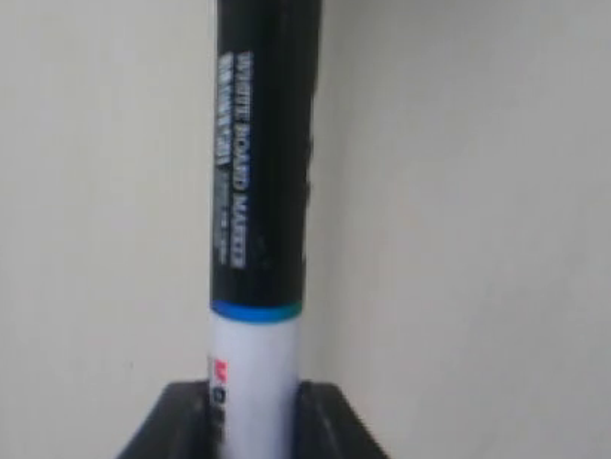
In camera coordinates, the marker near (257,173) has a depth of ten centimetres.
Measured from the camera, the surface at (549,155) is eleven centimetres away.
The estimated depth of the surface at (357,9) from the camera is thirteen centimetres.
